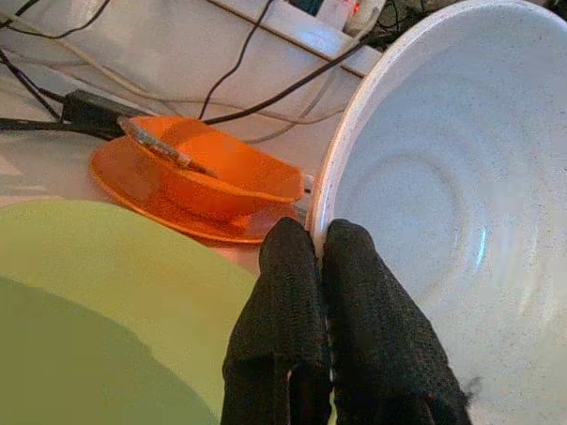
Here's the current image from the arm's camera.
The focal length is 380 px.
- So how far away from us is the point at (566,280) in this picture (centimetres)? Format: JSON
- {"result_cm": 16.8}
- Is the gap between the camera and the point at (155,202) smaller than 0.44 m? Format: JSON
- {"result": true}
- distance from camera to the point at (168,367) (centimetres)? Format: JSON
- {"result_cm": 20.3}
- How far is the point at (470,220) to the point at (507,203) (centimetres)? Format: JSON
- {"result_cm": 1.8}
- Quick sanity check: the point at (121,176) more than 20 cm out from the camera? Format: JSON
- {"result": true}
